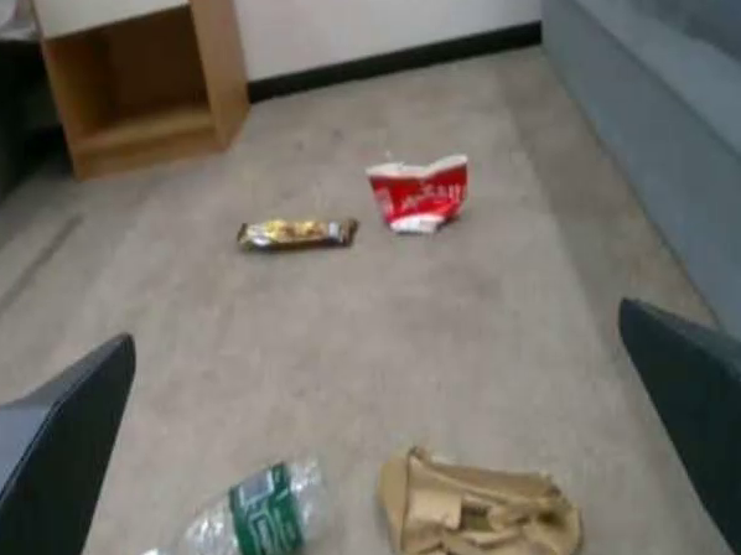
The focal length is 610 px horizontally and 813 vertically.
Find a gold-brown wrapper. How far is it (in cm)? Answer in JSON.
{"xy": [275, 233], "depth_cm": 105.5}
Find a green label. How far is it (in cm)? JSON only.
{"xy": [263, 503], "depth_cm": 53.1}
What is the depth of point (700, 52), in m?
0.603
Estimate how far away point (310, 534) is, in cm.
55.3
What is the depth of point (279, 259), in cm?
102.0
